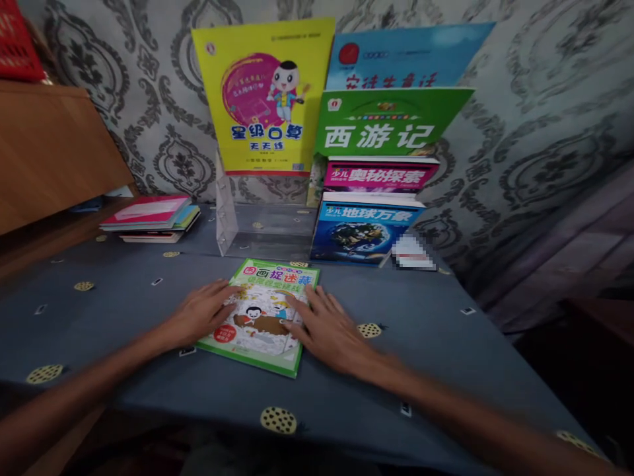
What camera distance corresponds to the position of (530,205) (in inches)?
33.60

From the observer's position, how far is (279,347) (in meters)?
0.29

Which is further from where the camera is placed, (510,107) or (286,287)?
(510,107)

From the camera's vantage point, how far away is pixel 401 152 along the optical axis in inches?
14.17

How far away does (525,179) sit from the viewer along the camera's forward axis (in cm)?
76.3

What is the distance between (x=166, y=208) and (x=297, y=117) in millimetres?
437

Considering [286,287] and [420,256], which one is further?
[420,256]

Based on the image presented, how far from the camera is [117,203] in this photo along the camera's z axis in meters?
0.56

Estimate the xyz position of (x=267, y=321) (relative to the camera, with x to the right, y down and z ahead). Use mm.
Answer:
(-81, 179, 327)

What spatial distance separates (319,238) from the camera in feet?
1.38

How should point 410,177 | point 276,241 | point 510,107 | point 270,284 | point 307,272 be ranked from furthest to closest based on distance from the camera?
point 510,107, point 276,241, point 307,272, point 270,284, point 410,177

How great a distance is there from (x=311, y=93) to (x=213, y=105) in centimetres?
15.5

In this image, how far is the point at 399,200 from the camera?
37.0cm

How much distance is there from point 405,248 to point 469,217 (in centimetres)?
40.3

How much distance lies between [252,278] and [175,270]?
0.18 meters

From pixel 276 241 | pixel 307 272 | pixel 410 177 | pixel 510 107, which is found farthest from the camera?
pixel 510 107

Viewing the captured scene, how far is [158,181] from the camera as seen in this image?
0.64m

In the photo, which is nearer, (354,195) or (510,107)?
(354,195)

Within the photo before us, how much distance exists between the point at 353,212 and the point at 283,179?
0.40 metres

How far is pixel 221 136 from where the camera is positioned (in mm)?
351

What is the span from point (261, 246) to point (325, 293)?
8.14 inches

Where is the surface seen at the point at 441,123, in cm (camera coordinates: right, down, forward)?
(15.5, -20.0, 32.5)

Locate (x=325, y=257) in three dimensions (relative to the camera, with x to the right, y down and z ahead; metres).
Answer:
(0.014, 0.058, 0.475)
